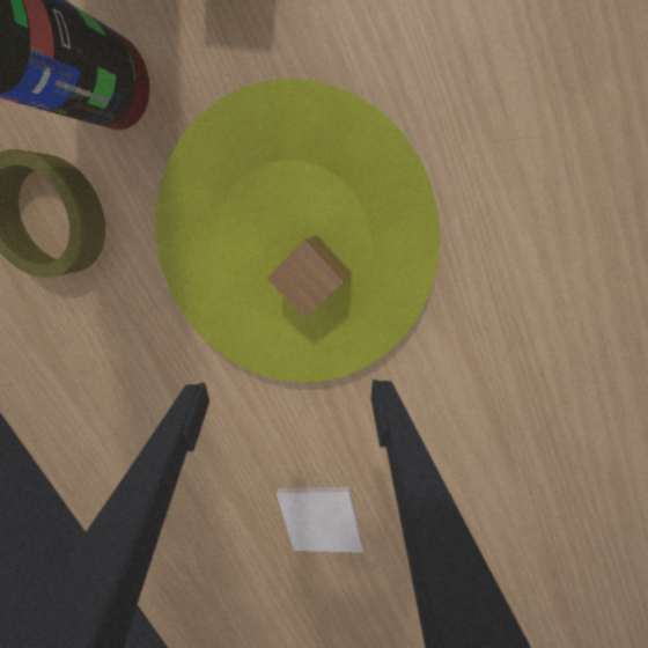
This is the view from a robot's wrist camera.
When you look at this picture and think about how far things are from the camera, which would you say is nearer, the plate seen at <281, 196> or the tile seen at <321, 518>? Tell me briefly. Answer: The plate is nearer.
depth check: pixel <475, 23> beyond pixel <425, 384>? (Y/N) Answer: N
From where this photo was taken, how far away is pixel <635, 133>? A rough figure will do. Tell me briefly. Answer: I'd say 0.20 meters.
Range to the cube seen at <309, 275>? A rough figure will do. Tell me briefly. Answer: 0.23 meters from the camera.
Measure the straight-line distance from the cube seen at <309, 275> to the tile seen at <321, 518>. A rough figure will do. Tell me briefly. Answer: It's about 0.24 meters.
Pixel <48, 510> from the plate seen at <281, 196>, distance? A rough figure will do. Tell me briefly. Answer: Straight line: 2.51 meters.
